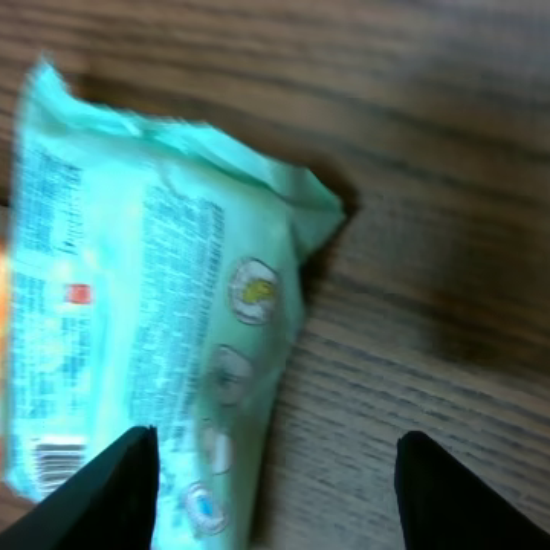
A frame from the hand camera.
**Question:** If a level laser beam moves downward across the image from its top, which of the pale green packet seen at (171, 223) or the barcode seen at (57, 451) does it cross first?
**Answer:** The pale green packet

**Question:** Would a small move of the gripper to the camera's left take it farther from the barcode seen at (57, 451)?
**Answer:** No

**Question:** Was the camera aimed too far right to have the barcode seen at (57, 451) centred?
**Answer:** Yes

